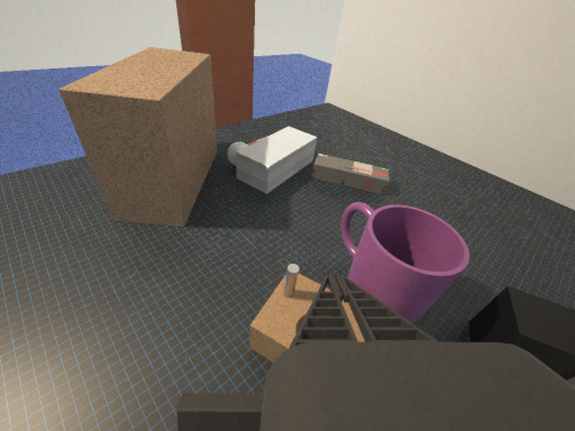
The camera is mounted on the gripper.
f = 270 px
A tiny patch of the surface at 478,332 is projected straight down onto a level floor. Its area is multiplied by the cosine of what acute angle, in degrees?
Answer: 90
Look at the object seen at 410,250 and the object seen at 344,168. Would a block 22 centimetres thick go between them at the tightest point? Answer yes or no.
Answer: No.
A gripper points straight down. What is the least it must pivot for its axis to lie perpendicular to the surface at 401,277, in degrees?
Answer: 89
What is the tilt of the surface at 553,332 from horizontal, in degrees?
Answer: 0
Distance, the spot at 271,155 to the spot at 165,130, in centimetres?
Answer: 17
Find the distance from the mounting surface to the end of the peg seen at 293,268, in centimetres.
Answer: 4
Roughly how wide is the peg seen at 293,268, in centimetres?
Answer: 1
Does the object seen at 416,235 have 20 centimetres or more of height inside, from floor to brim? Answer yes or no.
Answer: No.
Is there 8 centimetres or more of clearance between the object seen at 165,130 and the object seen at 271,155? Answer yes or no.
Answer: No.
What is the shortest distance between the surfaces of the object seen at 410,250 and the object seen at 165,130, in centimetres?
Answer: 18
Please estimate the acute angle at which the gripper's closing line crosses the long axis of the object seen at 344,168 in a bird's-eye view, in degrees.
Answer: 15
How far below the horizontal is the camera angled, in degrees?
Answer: 40
